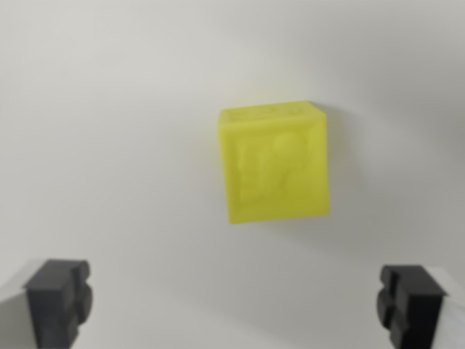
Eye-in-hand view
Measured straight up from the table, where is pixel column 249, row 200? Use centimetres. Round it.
It's 5 centimetres up.
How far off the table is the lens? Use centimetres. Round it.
It's 23 centimetres up.
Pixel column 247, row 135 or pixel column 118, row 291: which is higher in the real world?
It's pixel column 247, row 135.
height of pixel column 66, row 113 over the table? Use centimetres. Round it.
It's 0 centimetres up.
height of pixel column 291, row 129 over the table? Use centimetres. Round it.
It's 5 centimetres up.
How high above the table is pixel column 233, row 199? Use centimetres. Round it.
Its height is 5 centimetres.
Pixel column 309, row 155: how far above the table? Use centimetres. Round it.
It's 5 centimetres up.
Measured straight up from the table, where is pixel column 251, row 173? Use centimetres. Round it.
It's 5 centimetres up.
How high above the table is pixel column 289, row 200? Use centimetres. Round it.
Its height is 5 centimetres.
